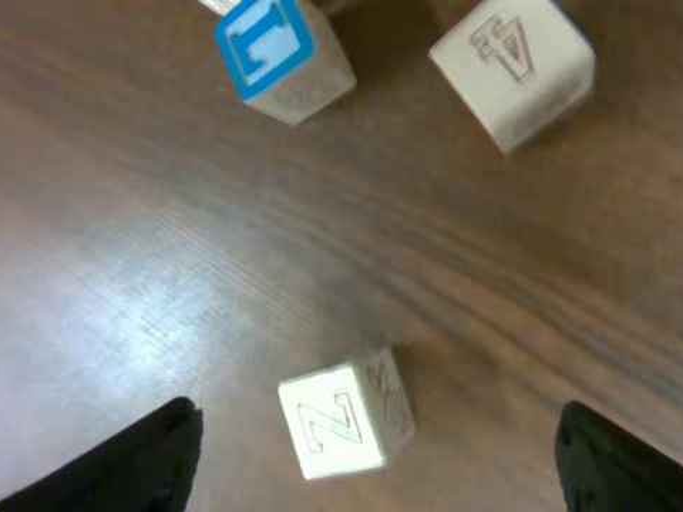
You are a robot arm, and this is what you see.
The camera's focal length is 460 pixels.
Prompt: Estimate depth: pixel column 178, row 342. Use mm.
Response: 208 millimetres.

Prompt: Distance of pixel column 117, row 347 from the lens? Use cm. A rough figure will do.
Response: 23 centimetres.

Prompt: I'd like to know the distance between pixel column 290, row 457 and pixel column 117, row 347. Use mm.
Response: 103 millimetres.

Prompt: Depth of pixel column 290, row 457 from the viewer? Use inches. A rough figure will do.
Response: 7 inches.

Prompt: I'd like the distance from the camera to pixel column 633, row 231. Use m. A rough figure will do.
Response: 0.13 metres.

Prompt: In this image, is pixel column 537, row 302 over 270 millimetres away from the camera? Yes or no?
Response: No.

